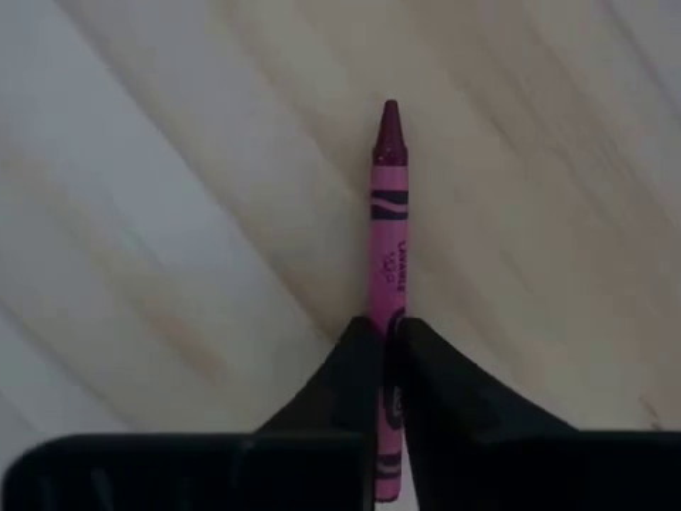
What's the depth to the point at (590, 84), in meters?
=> I'd estimate 0.100 m.
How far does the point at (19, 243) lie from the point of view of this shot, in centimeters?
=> It's about 10.3 cm away.
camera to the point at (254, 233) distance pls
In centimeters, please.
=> Depth: 10.3 cm.
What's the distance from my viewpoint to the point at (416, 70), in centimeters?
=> Approximately 9.9 cm.
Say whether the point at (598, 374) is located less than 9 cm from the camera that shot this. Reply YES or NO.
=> NO
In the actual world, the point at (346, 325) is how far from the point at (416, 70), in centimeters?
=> About 5.8 cm.
